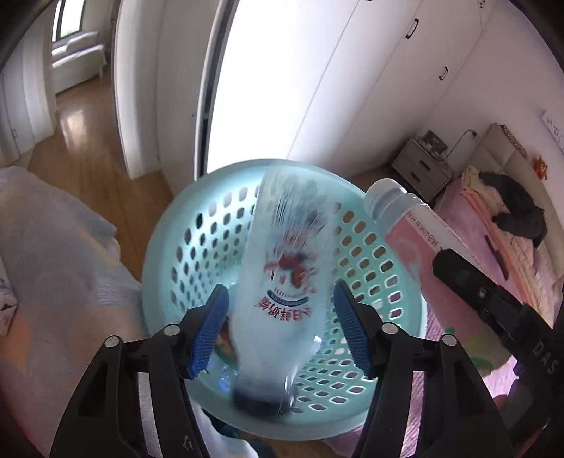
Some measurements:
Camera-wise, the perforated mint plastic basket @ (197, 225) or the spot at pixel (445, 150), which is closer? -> the perforated mint plastic basket @ (197, 225)
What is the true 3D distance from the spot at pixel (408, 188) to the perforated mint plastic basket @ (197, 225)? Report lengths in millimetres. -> 1984 mm
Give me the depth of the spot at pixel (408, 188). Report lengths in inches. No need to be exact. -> 67 in
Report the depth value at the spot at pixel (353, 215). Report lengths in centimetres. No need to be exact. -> 26 cm
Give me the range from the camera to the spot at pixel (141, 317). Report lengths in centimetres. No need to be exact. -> 11 cm
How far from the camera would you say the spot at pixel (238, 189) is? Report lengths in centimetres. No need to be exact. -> 21 cm
